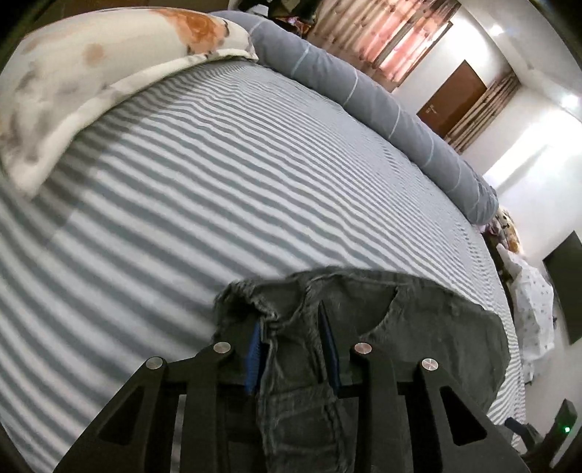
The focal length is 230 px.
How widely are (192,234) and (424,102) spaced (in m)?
3.647

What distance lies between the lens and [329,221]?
0.686ft

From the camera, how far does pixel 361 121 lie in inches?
25.06

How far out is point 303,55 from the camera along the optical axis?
1.701 feet

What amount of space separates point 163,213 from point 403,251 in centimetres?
25.9

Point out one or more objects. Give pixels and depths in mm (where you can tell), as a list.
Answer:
- floral pillow (88, 70)
- jeans (400, 328): 175 mm
- striped sheet (217, 162): 178 mm

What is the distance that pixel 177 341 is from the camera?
0.092 metres

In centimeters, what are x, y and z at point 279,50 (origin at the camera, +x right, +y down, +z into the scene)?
(-3.3, -55.3, 50.3)

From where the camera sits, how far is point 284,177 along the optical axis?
8.36 inches

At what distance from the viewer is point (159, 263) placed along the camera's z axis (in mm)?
109

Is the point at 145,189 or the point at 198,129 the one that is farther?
the point at 198,129

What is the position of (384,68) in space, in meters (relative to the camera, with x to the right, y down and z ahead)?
(1.228, -2.250, 2.200)

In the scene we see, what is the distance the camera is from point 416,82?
7.429 ft

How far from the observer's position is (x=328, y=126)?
1.290 ft

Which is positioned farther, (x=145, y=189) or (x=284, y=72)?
(x=284, y=72)

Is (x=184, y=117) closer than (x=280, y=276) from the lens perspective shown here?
No

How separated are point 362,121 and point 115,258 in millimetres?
734

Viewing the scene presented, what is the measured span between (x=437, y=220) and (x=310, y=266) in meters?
0.435
